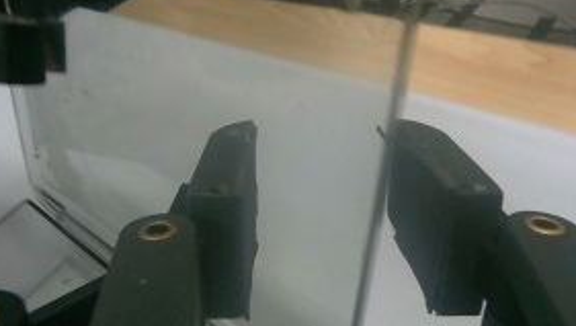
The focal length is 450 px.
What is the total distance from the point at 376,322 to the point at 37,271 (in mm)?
174

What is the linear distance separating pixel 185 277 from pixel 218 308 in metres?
0.02

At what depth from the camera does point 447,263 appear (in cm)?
7.6

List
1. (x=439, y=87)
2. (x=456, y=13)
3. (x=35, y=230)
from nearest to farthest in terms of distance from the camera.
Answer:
(x=35, y=230)
(x=439, y=87)
(x=456, y=13)

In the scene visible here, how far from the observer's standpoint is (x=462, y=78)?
0.30 m

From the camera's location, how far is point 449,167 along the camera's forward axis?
79 mm

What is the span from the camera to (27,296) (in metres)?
0.23

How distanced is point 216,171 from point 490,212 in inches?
1.93

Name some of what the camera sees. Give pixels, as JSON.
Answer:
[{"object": "lid", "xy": [167, 91]}]

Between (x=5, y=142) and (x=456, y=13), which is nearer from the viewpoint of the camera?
(x=5, y=142)

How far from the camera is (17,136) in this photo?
13.63 inches

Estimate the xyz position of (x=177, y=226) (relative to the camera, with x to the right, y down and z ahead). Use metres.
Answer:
(-0.018, 0.011, 0.074)

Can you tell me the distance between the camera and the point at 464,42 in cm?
32.9

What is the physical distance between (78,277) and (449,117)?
0.22 meters

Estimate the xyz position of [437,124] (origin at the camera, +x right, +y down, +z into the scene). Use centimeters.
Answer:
(8.5, -2.2, 25.1)

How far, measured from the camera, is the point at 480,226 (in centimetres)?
7.4

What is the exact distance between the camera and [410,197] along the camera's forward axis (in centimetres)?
8.8

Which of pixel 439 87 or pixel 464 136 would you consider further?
pixel 439 87
